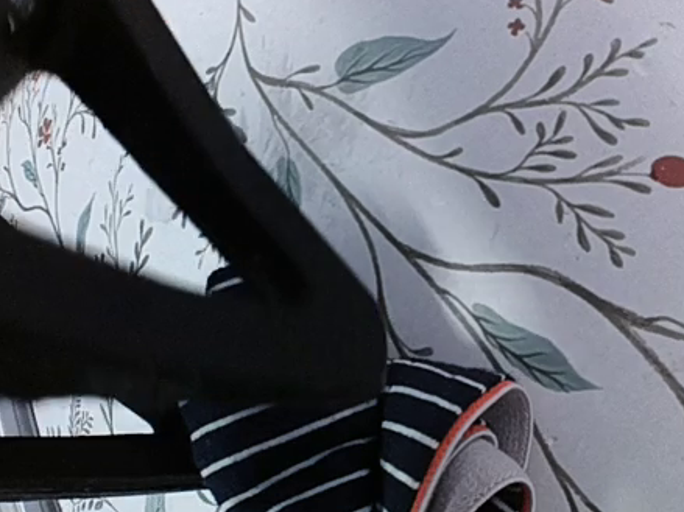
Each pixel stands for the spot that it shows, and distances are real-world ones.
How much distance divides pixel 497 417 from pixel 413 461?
0.023 m

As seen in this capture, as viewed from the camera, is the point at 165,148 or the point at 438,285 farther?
the point at 438,285

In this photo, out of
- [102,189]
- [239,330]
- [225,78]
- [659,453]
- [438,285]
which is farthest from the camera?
[102,189]

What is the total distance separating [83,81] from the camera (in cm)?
6.3

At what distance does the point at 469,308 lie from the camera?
0.105 m

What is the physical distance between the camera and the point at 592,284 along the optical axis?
0.301 feet

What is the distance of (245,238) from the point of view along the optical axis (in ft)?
0.219

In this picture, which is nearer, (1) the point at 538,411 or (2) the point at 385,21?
(1) the point at 538,411

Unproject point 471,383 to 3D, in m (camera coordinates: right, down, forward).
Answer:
(0.022, 0.022, 0.088)

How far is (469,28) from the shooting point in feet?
0.365

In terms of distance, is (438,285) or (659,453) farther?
(438,285)

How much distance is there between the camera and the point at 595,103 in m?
0.094

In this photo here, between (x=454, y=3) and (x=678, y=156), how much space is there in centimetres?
6.2

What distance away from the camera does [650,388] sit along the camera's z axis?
0.273ft

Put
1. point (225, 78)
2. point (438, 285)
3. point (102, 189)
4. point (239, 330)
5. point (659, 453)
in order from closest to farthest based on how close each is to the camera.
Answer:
point (239, 330) < point (659, 453) < point (438, 285) < point (225, 78) < point (102, 189)

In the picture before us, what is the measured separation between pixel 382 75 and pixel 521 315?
0.065 metres

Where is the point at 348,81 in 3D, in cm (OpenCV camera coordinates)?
(0.1, -4.4, 12.8)

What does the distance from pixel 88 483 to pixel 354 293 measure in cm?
5.8

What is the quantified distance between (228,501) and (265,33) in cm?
12.6

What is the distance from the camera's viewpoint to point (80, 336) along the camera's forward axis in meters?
0.037

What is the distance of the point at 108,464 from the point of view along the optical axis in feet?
0.277

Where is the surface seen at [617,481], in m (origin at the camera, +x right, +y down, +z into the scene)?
(0.052, 0.042, 0.084)
